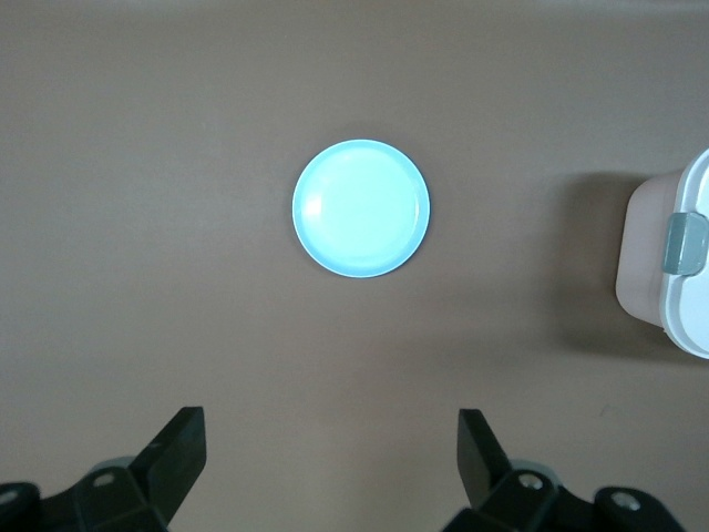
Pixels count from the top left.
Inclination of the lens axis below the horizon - 86 degrees
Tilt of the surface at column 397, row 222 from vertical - 88 degrees
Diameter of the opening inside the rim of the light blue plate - 7 inches
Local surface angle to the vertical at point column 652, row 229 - 9 degrees
